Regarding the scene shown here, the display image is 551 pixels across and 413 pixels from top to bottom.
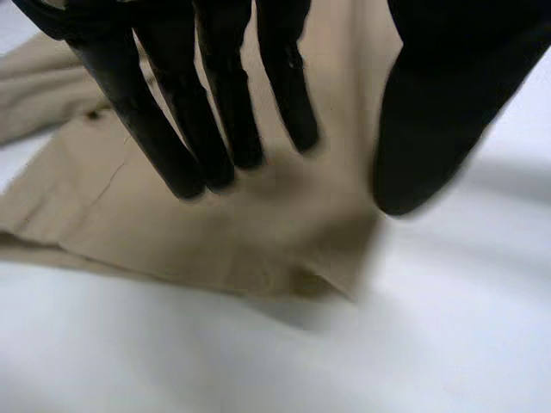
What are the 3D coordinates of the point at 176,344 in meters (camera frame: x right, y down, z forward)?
(-0.063, 0.086, 0.213)

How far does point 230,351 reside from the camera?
20.5cm

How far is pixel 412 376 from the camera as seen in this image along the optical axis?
0.18 metres

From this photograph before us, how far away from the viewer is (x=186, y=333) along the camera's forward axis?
0.22 metres

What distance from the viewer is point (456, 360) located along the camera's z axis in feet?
0.60

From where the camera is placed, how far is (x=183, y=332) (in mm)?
216

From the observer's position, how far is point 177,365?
20.6 cm

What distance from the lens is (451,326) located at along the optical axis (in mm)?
193

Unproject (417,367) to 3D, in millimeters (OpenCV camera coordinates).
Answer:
(77, 87, 184)

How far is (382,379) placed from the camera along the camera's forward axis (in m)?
0.18

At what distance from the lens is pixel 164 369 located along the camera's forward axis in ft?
0.67
